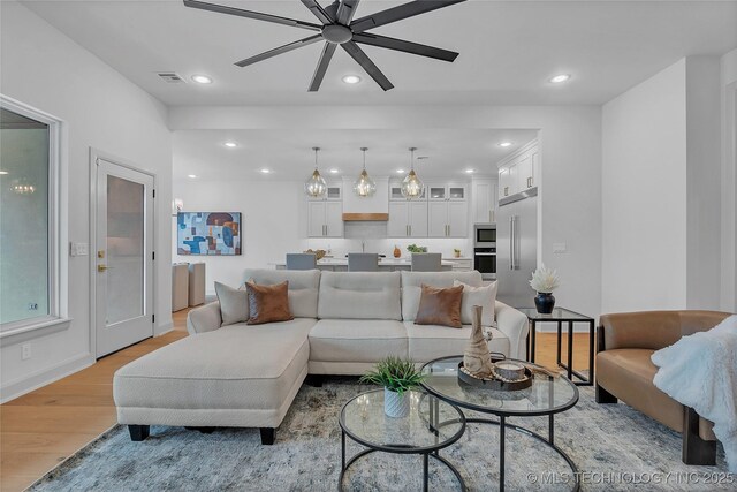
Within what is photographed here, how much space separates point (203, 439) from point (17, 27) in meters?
3.10

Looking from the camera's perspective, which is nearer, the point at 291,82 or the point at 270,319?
the point at 270,319

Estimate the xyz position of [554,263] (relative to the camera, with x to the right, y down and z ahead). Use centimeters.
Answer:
(227, 21, 423)

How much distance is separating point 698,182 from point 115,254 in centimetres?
556

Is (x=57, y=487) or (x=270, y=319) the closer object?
(x=57, y=487)

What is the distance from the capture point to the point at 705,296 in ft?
10.2

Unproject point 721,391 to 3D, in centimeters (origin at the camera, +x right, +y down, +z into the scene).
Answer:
(164, 68, 161)

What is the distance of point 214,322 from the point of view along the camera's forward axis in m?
2.79

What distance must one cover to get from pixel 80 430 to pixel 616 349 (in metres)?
3.44

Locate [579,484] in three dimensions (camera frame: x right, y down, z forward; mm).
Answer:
(974, 1098, 1597)

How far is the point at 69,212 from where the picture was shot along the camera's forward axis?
2.89 m

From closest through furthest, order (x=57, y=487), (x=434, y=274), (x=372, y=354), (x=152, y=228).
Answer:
(x=57, y=487), (x=372, y=354), (x=434, y=274), (x=152, y=228)

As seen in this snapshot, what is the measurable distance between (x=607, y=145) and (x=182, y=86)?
16.0 feet

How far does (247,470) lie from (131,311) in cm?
284

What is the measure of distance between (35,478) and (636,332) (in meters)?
3.51

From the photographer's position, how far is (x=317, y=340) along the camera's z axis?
2.62m

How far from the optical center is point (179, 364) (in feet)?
6.27

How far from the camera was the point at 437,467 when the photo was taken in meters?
1.71

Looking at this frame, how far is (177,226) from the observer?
770 cm

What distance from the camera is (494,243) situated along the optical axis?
693 centimetres

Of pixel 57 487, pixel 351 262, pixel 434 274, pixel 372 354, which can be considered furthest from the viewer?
pixel 351 262

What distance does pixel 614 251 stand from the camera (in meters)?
4.01
